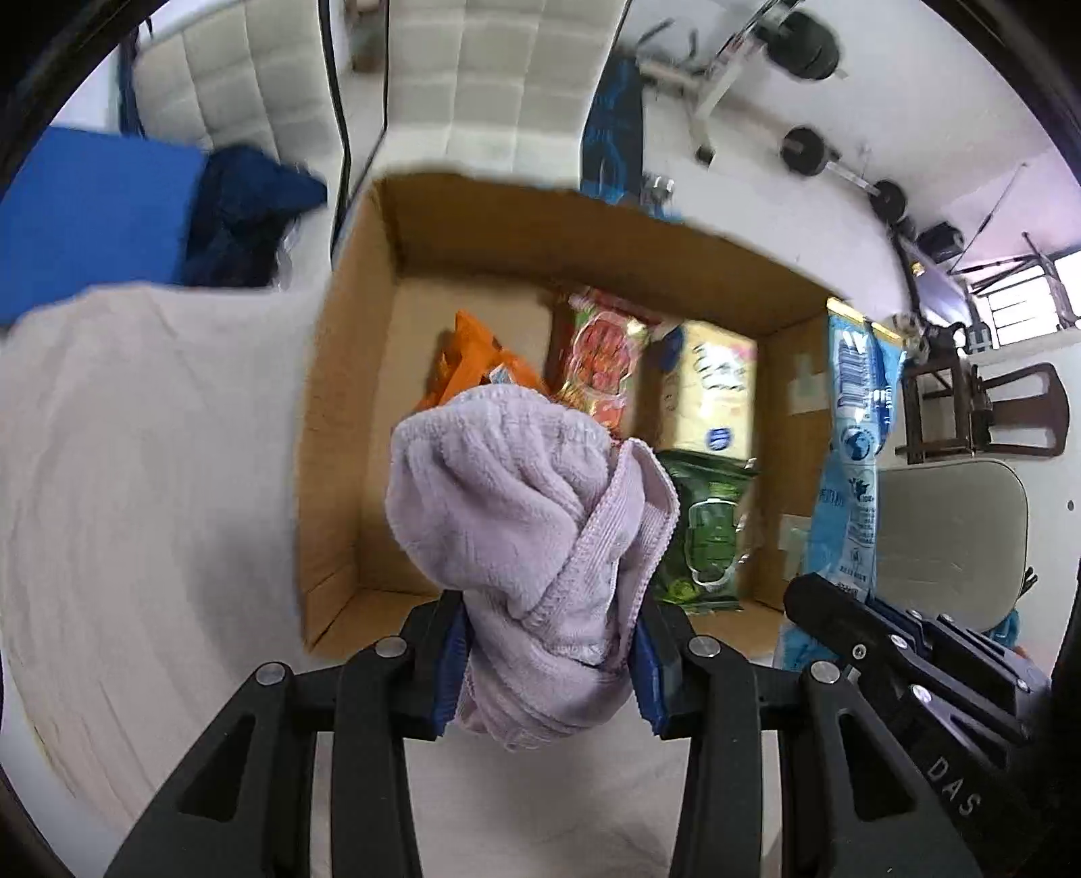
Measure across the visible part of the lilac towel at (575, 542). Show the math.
Actual size ~ 6.2 cm
Edges: (442, 588), (678, 507)
Apparent size = sqrt((678 - 442)**2 + (588 - 507)**2) = 250 px
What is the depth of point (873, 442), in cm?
11.1
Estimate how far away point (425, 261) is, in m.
0.27
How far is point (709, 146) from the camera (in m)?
1.19
